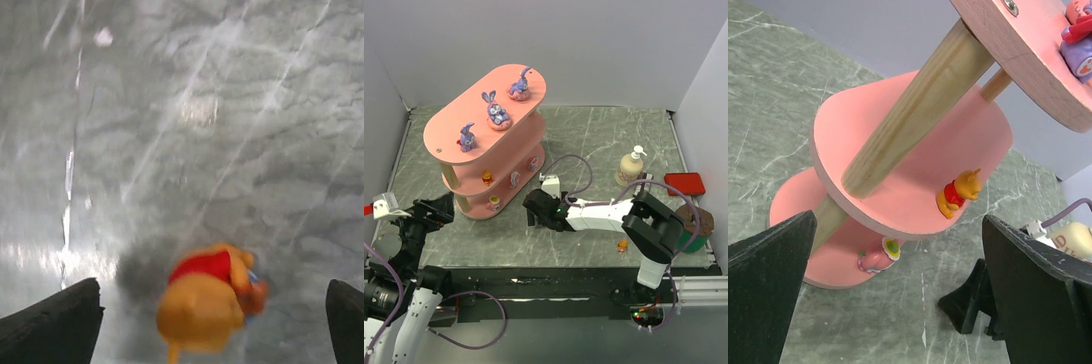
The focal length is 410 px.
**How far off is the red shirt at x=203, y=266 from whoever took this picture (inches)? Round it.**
5 in

